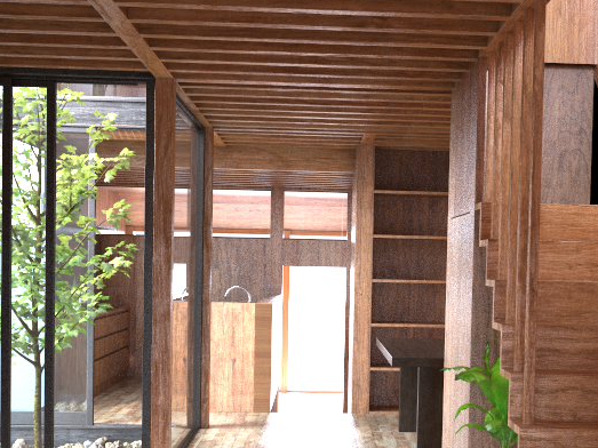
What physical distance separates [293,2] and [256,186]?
23.3 ft

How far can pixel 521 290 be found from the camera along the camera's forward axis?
3.91 meters

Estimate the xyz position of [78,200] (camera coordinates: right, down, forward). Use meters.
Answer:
(-1.41, -0.14, 6.68)

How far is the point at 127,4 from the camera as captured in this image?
163 inches

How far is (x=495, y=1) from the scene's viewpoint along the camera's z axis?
3864 mm

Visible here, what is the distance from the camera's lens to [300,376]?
13.3m

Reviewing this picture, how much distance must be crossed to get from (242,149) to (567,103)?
12.7 ft

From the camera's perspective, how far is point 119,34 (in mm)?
4703

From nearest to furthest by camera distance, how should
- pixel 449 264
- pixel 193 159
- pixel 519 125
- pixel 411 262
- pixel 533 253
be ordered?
pixel 533 253
pixel 519 125
pixel 449 264
pixel 193 159
pixel 411 262

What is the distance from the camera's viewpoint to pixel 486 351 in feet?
14.9

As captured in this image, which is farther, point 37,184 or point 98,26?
point 37,184

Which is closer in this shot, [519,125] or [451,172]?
[519,125]

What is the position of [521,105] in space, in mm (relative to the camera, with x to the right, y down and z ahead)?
(870, -462, 3953)

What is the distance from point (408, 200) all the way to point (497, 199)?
449 centimetres

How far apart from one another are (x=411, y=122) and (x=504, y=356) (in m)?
3.58

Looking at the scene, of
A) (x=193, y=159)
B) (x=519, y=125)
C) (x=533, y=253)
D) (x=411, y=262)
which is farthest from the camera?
(x=411, y=262)

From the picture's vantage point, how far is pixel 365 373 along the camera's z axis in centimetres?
858

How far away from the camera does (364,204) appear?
8637 millimetres

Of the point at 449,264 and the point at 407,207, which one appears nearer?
the point at 449,264

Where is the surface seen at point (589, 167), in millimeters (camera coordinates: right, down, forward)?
(1688, -331, 5834)

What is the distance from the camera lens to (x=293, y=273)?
13.4m

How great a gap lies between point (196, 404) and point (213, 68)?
312cm

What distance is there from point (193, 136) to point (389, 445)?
2608 millimetres
